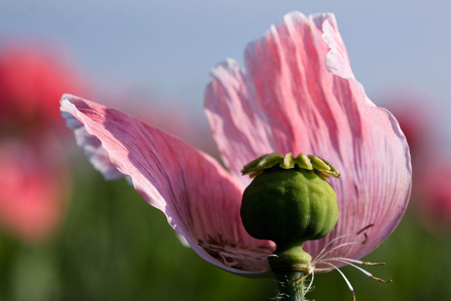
what depth is the poppy flower seen at (258, 125) at
(Unit: centimeters)
Answer:
19.4
Can you measure the poppy flower seen at (258, 125) to the green seed pod seen at (289, 205), in centimeters?
Answer:
4.5
Is the green seed pod or the spot at pixel (335, 105) the nearer one?
Answer:
green seed pod
Given 30 centimetres, is the spot at pixel (281, 43) nearer the camera than that? Return a boolean.
Answer:
true
please estimate depth for the spot at pixel (317, 198)
(Unit: centimeters)
Answer:
15.5
Give me the range from the camera to the spot at pixel (361, 209). (Unit: centimeters)
Answer:
17.8
